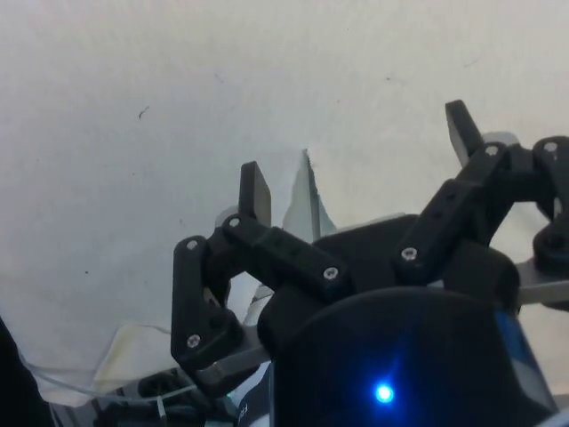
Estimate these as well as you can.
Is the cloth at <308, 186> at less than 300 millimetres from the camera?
no
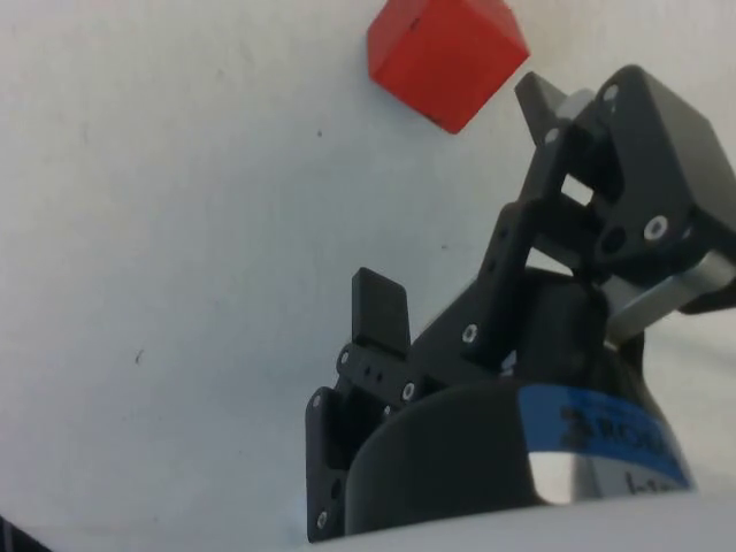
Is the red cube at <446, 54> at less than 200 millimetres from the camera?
no
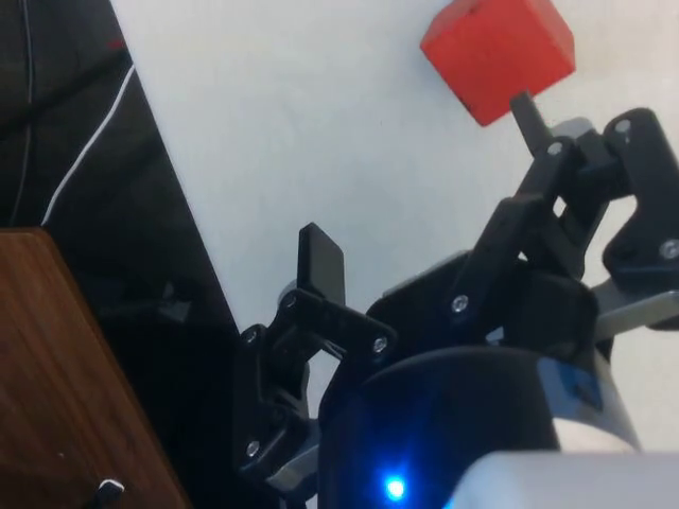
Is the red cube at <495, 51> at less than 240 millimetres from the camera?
no
